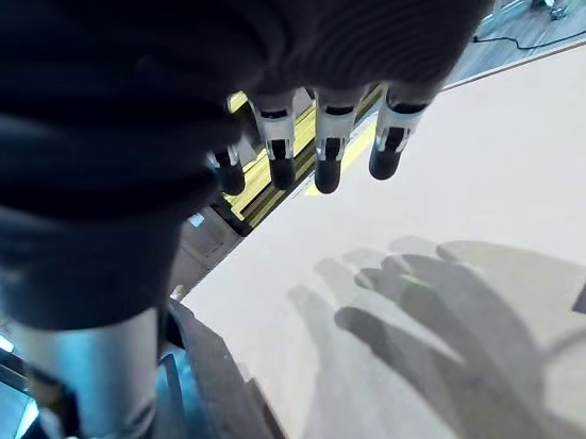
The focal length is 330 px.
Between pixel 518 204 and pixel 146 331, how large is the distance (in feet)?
0.55

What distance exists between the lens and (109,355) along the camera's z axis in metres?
0.06

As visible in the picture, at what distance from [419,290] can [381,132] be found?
0.07 m

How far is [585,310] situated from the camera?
11.8 centimetres

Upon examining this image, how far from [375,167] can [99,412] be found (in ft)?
0.41

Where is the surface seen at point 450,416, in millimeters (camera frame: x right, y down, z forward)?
(52, 66, 113)

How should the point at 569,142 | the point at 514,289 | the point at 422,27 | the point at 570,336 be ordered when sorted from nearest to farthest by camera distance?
1. the point at 422,27
2. the point at 570,336
3. the point at 514,289
4. the point at 569,142

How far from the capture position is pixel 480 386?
0.12 m

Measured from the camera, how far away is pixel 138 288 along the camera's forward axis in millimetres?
61

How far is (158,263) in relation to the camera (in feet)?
0.21

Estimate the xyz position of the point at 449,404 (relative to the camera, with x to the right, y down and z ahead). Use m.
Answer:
(0.053, 0.063, 0.116)

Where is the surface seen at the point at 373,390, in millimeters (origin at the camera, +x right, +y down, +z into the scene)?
(32, 68, 132)

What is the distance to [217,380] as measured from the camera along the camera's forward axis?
0.391ft

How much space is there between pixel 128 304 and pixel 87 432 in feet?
0.10

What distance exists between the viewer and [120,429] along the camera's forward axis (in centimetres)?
6.7

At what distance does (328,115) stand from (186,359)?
0.326ft

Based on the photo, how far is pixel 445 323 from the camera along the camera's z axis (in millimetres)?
139

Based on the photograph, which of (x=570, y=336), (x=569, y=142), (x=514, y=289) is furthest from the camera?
(x=569, y=142)

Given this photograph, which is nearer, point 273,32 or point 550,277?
point 273,32

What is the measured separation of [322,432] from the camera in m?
0.13

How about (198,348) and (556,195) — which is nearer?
(198,348)

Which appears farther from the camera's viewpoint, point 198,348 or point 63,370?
point 198,348
